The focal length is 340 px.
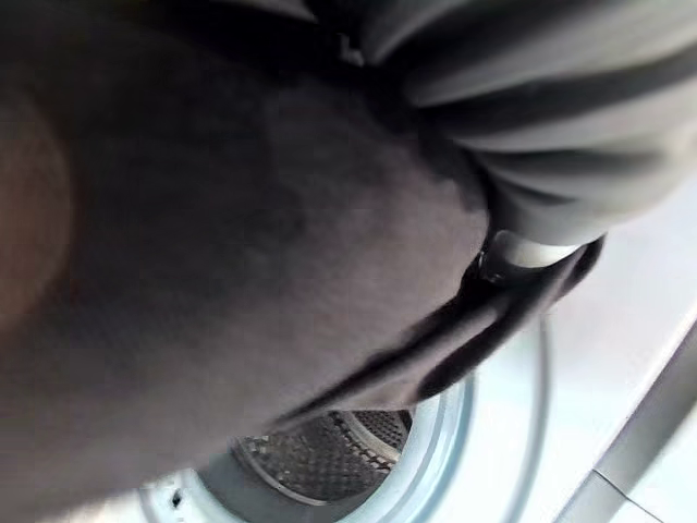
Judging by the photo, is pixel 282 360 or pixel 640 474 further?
pixel 640 474

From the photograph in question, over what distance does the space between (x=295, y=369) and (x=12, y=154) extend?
0.179ft

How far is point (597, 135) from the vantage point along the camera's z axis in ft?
0.199

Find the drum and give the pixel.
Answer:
(328, 459)

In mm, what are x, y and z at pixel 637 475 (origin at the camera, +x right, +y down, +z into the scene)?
(154, 106, 186)

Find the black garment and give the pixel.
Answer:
(219, 218)

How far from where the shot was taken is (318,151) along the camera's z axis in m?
0.062

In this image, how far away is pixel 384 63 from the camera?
63mm

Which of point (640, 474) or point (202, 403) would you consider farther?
point (640, 474)

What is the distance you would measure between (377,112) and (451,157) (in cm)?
2.1

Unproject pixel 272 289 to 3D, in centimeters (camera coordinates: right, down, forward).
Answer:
(-1.7, 0.2, 6.8)

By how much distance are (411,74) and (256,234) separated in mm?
41

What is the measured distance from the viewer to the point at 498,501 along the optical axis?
0.694ft

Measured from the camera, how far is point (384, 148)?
0.220 feet

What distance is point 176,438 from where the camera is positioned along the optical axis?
6.2 cm

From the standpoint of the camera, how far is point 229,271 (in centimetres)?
6.7

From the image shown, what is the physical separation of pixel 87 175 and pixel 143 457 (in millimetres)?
48

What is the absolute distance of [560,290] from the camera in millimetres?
100
